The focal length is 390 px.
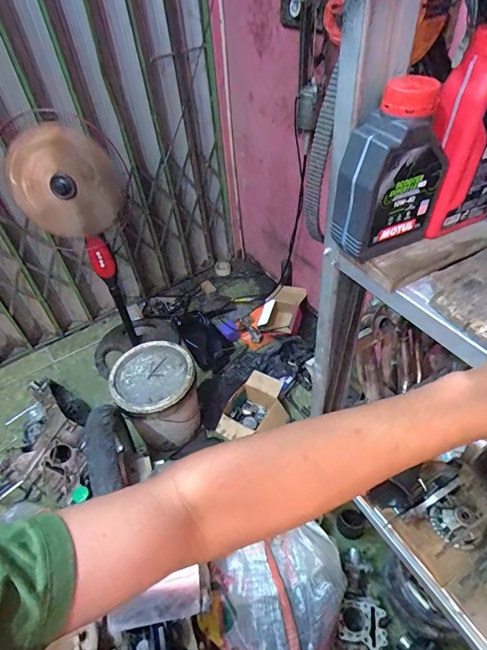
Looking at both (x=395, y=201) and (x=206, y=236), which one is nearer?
(x=395, y=201)

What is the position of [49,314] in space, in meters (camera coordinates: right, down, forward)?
(-0.919, -0.052, 1.834)

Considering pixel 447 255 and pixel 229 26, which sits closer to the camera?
pixel 447 255

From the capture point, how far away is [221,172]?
1.878 metres

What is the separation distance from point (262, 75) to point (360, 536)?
5.271ft

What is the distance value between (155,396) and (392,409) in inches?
44.20

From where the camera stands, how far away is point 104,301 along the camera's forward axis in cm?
211.2

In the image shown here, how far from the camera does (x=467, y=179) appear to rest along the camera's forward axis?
1.522 ft

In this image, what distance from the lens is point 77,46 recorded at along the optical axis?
1172 mm

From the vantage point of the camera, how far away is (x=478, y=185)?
482 mm

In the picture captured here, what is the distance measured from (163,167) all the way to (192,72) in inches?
14.44

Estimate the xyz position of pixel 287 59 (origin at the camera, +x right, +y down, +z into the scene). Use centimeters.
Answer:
(14.6, -87.6, 128.4)

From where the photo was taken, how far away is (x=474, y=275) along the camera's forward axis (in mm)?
477

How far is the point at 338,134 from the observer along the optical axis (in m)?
0.453

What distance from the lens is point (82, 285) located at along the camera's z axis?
6.492 ft

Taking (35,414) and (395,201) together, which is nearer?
(395,201)

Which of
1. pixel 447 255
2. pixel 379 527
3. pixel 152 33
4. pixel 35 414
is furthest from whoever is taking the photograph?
pixel 35 414

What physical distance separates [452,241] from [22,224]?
1.432 m

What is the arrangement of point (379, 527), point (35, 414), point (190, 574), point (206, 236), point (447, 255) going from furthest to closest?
point (206, 236), point (35, 414), point (190, 574), point (379, 527), point (447, 255)

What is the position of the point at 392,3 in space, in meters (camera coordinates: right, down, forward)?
(0.153, -0.332, 0.400)

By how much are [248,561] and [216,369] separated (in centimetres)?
82.2

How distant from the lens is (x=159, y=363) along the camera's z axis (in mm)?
1408

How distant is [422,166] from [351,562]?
1091mm
